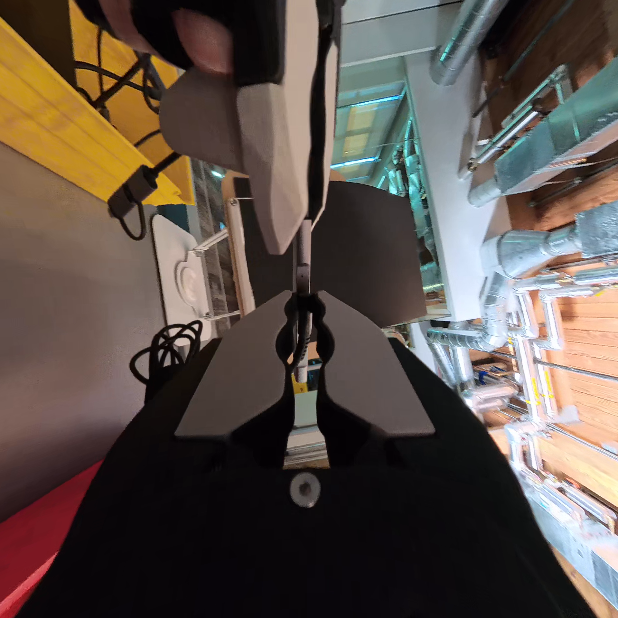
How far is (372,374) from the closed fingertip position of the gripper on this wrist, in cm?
7.3

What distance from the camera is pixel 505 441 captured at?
8.800ft

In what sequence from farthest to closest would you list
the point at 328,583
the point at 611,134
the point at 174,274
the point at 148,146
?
the point at 611,134, the point at 174,274, the point at 148,146, the point at 328,583

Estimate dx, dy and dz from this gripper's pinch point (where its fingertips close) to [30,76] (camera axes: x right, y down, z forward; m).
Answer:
(-0.174, -0.140, 0.018)

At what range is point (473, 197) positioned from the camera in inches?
105.42

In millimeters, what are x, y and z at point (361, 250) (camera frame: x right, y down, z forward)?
(103, -114, 509)

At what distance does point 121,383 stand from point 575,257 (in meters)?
3.52

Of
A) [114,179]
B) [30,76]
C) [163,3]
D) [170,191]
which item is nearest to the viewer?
[163,3]

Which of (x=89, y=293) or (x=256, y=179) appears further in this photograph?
(x=89, y=293)

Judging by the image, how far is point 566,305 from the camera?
8.574 feet

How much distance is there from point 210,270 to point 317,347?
2729 mm

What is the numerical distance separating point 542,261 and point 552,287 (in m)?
0.26

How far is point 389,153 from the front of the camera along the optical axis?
4893 millimetres

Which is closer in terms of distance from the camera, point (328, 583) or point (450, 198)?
point (328, 583)

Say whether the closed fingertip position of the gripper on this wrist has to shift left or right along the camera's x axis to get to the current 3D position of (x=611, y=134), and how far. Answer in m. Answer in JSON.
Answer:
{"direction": "right", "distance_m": 1.804}

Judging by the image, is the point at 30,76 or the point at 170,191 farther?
the point at 170,191

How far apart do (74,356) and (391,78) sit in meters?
4.06

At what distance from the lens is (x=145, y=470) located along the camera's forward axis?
0.06 metres

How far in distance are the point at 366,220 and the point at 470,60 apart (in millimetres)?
3721

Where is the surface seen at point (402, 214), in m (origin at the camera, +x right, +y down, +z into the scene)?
(0.216, -0.219, 0.600)

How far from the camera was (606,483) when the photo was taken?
1953 mm

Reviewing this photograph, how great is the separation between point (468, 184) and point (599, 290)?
153.2 cm

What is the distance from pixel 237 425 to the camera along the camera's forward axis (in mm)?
66

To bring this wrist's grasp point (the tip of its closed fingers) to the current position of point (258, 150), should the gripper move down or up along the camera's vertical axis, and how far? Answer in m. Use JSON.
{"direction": "up", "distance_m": 0.046}

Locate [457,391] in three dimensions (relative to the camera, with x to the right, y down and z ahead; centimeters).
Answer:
(200.0, 111.1, 349.0)

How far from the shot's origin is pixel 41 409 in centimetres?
21.6

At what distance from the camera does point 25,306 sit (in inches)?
8.56
